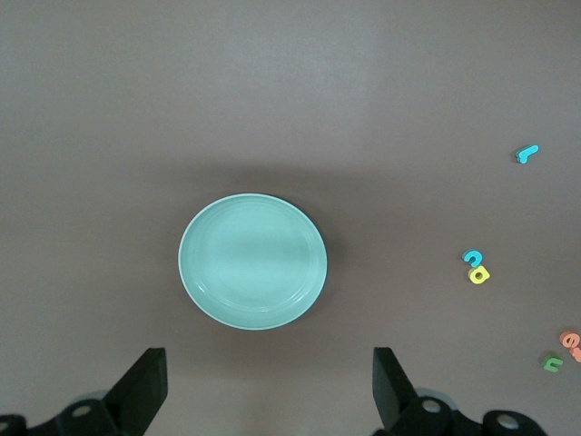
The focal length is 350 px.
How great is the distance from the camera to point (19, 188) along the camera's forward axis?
1.506 feet

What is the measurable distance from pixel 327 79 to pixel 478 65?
0.600ft

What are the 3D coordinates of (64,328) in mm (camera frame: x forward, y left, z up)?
(522, 342, -159)

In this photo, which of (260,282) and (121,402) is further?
(260,282)

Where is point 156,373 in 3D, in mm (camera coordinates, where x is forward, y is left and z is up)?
(140, 55, -61)

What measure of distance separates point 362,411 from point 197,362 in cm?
27.9

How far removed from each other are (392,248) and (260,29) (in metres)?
0.325

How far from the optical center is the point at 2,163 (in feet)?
1.475

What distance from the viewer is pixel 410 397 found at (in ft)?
0.374

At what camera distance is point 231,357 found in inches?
21.21

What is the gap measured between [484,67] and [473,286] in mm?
294

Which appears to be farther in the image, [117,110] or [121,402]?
[117,110]

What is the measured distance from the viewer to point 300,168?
45.4cm

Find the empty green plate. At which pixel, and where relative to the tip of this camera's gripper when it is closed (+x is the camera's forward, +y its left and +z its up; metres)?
[253,261], offset (0.324, 0.044, 0.008)

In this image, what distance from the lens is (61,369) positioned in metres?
0.543

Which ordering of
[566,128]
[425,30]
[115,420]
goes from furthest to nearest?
[566,128], [425,30], [115,420]

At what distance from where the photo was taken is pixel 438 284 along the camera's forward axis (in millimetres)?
505

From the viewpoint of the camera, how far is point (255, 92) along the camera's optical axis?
0.426 metres
